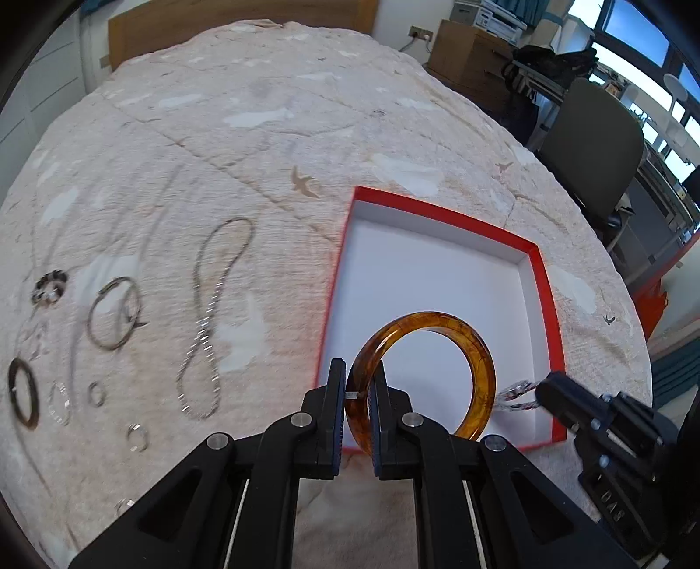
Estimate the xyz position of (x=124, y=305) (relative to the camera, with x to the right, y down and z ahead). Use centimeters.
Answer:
(-20.2, 0.6, 17.0)

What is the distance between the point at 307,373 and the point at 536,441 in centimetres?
20.6

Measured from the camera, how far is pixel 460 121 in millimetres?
459

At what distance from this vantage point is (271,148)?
0.30m

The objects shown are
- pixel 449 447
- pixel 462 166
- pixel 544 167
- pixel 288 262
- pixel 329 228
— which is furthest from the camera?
pixel 544 167

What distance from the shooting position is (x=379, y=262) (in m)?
0.24

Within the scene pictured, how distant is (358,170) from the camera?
0.966ft

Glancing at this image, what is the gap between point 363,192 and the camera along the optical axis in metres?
0.23

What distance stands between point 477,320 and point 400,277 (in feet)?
0.27

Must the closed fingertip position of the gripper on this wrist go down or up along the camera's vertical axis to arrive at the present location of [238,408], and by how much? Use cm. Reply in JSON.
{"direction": "down", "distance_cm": 3.9}

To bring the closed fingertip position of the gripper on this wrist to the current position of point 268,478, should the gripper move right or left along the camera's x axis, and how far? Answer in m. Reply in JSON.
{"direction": "left", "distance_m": 0.022}

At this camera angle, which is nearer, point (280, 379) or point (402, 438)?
point (402, 438)

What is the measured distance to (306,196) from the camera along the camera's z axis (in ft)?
0.84

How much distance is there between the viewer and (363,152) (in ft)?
1.06

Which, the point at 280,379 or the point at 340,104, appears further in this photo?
the point at 340,104

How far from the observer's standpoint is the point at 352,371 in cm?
11.1

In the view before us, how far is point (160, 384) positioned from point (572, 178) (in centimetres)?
122.4

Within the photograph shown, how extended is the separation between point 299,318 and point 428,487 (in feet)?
0.52

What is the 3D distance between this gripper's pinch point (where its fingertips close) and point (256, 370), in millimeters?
82

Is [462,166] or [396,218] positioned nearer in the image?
[396,218]

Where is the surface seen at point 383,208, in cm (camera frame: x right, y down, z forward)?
(2.5, -8.3, 24.0)

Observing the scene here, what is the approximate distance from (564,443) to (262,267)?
1.064 feet

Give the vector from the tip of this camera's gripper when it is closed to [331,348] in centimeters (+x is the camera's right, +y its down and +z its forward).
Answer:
(-1.8, 0.2, 6.3)

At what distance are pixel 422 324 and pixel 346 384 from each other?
42 mm

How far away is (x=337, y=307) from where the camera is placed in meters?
0.21

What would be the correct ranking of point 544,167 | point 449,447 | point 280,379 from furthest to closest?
1. point 544,167
2. point 280,379
3. point 449,447

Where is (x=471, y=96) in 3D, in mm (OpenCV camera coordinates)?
(695, -1221, 1177)
